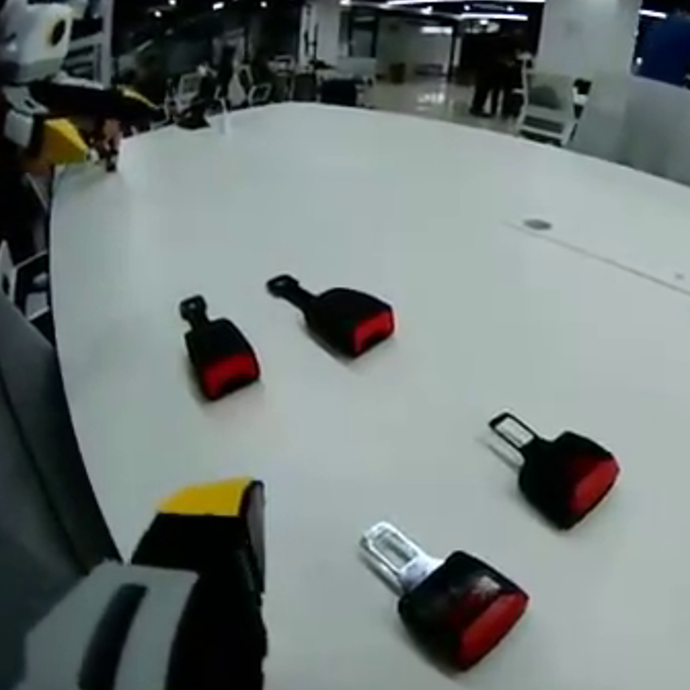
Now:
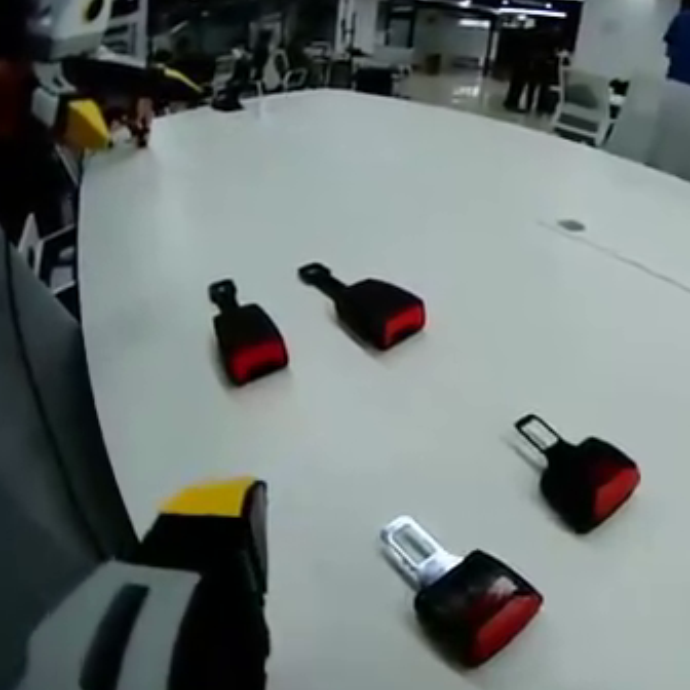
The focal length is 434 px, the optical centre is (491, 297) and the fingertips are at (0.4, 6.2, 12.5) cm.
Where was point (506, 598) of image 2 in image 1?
[490, 598]
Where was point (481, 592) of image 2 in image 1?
[464, 593]
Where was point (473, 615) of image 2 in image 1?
[457, 616]
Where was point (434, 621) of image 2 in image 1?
[418, 624]
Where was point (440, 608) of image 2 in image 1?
[423, 611]
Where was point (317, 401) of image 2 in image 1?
[291, 412]
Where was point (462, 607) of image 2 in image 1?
[446, 609]
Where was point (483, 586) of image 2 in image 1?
[466, 587]
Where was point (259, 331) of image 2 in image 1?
[230, 345]
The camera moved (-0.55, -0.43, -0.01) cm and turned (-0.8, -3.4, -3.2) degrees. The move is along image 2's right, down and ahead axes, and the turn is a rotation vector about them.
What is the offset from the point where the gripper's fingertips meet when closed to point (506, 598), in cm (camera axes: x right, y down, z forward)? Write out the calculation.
Same point in image 1: (490, 598)
Lens distortion: too large to triangulate
Depth ~ 16.3 cm
Right of the camera ~ 0.6 cm
Down from the camera ~ 13.7 cm
Offset = (right, down, depth) - fingertips = (0.6, 13.7, 16.3) - (0.4, 6.2, 12.5) = (0.2, 7.5, 3.8) cm
Would closing now pinch that exact spot? no
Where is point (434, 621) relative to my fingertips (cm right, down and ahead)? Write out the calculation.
Same point in image 1: (418, 624)
Lens distortion: too large to triangulate
Depth ~ 15.6 cm
Right of the camera ~ -2.6 cm
Down from the camera ~ 14.8 cm
Offset = (right, down, depth) - fingertips = (-2.6, 14.8, 15.6) - (0.4, 6.2, 12.5) = (-3.0, 8.6, 3.1) cm
Would closing now pinch that exact spot? no
